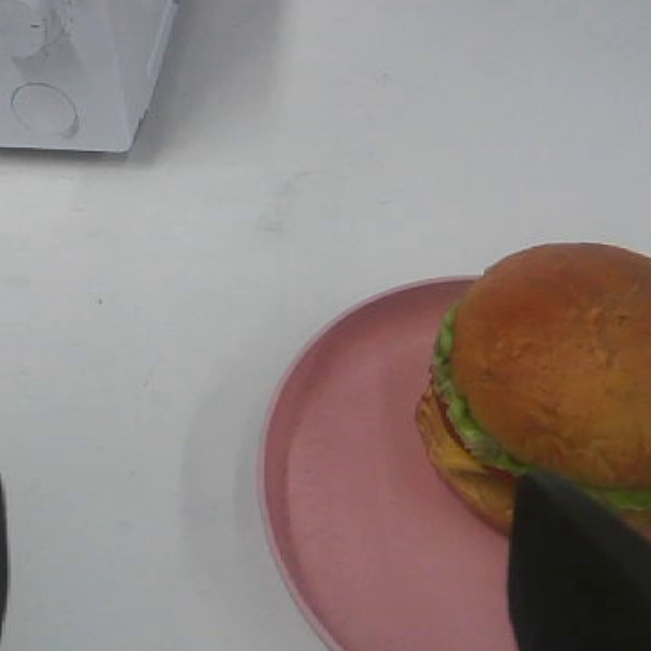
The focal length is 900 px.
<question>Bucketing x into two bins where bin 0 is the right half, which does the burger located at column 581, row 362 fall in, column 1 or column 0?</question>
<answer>Column 0</answer>
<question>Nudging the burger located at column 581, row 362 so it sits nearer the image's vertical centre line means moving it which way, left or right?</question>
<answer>Left</answer>
